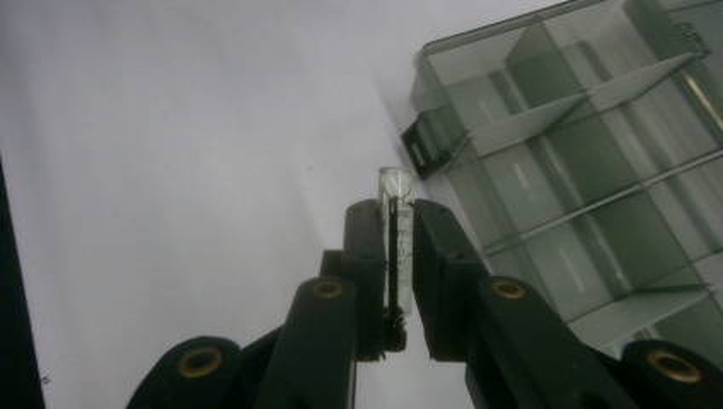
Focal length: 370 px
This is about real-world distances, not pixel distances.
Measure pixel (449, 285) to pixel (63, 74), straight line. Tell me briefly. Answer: ~236 millimeters
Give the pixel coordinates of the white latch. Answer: I'd need a view that shows the white latch, and this one doesn't.
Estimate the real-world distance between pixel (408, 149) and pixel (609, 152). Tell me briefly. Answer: approx 93 millimeters
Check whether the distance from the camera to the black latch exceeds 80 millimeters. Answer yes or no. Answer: yes
